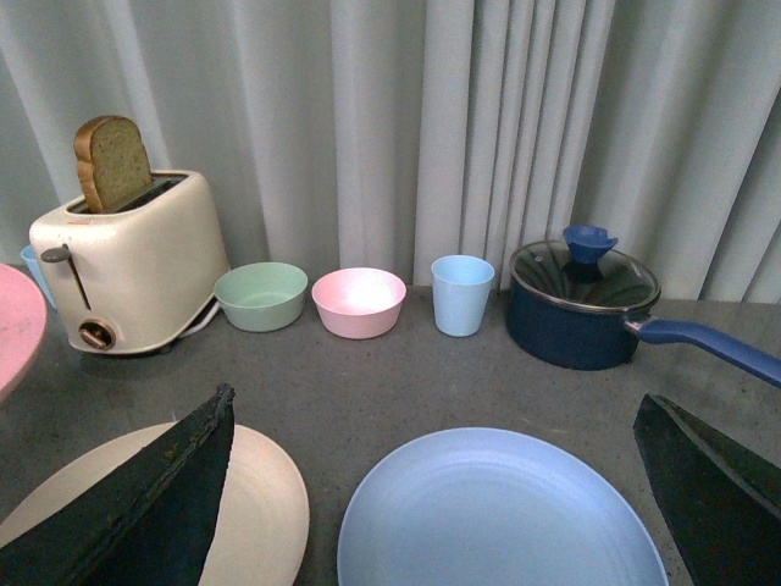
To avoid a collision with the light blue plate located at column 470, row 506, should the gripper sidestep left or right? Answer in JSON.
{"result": "left"}

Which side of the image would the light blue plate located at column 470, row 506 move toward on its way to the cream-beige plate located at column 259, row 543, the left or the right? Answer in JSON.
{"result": "left"}

